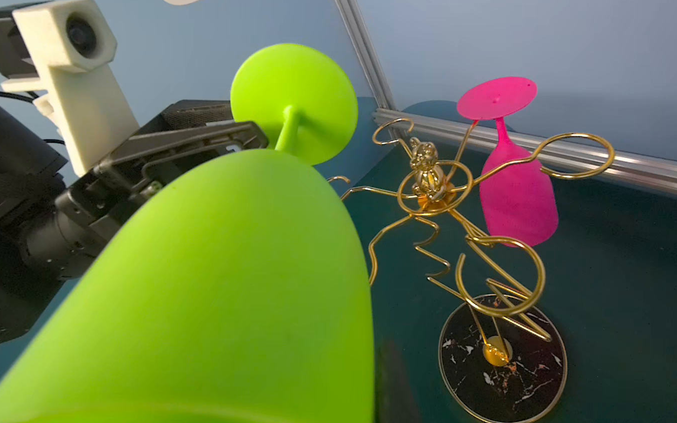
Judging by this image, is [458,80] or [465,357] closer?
[465,357]

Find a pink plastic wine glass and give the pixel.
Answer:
[518,197]

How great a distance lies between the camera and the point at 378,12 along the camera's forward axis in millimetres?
717

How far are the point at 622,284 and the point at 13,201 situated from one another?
2.081ft

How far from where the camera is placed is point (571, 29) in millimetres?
433

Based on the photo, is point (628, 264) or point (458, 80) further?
point (458, 80)

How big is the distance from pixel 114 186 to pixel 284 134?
0.097 meters

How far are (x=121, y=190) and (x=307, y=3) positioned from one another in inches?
27.33

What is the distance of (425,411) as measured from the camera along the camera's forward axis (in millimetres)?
464

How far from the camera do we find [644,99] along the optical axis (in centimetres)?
42.2

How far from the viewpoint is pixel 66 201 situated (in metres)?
0.196

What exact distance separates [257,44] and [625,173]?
0.714 metres

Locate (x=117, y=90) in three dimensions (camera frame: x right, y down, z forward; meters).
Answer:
(-0.128, -0.067, 0.200)

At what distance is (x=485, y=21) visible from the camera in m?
0.529

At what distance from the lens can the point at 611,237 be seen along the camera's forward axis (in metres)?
0.483

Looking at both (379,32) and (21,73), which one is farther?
(379,32)

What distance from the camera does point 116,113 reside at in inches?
7.92

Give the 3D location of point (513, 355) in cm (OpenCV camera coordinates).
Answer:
(22.4, 16.9, 43.5)
